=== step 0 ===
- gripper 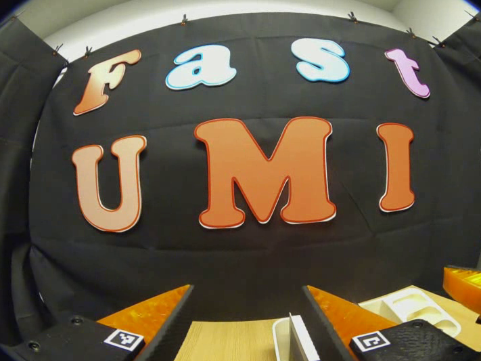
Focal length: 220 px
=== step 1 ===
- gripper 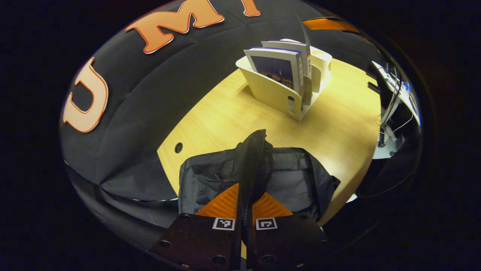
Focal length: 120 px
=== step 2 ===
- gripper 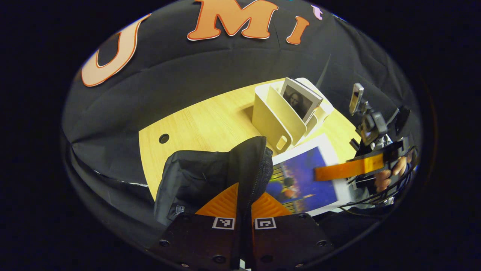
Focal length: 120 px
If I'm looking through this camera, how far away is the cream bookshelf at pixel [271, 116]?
about 387 mm
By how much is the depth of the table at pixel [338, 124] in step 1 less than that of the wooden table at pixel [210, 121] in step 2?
237 mm
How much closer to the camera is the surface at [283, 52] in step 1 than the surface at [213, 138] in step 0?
386 mm
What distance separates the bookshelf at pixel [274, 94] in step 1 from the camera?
about 332 mm
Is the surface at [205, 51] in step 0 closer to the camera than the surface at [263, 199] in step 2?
no
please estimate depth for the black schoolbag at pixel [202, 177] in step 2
about 308 mm
